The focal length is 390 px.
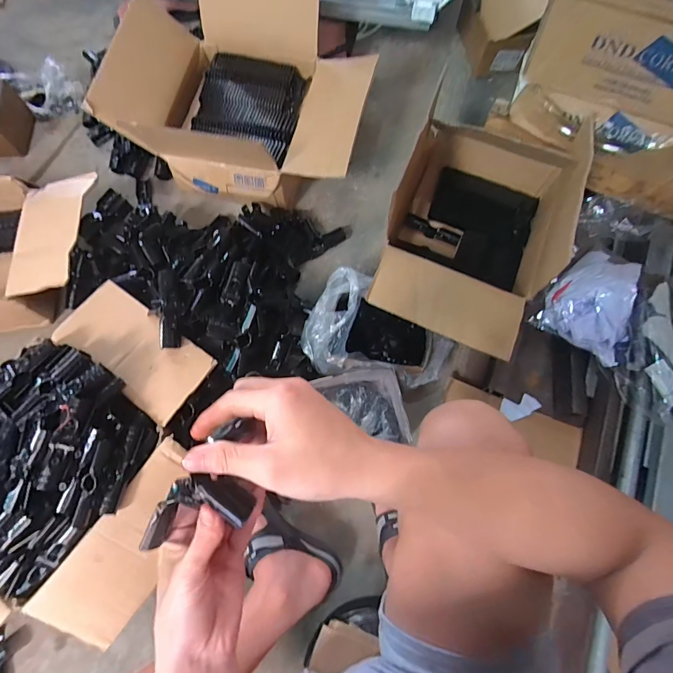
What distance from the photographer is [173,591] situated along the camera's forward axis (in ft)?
1.004

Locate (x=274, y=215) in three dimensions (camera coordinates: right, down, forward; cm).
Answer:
(-13.5, -26.2, 85.4)

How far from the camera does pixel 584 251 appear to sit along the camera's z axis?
79.8 cm

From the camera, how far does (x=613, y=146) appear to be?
0.671m

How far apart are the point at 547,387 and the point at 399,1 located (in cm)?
87.3

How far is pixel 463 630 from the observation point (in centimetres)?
38.7

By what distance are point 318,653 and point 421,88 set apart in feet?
3.854

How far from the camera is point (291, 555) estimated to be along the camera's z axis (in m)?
0.628

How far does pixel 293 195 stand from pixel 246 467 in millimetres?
751

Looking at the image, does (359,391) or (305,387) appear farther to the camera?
(359,391)

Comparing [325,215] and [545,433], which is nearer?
[545,433]

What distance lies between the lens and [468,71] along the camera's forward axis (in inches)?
39.40

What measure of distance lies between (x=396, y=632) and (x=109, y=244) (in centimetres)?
88.1

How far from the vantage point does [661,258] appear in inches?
31.15

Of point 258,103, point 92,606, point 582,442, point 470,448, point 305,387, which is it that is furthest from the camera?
point 258,103

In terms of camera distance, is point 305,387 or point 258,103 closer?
point 305,387

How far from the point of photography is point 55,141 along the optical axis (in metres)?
0.951

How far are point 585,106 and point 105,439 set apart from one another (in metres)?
0.919

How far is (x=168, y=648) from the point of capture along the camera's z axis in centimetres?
29.8

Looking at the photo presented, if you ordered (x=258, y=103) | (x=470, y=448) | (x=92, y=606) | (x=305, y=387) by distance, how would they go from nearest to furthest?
(x=305, y=387), (x=470, y=448), (x=92, y=606), (x=258, y=103)

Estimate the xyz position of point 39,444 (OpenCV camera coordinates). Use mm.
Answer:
(-410, 149, 545)

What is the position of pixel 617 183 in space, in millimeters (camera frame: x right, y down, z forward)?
(565, -308, 792)

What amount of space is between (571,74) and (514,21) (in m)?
0.398
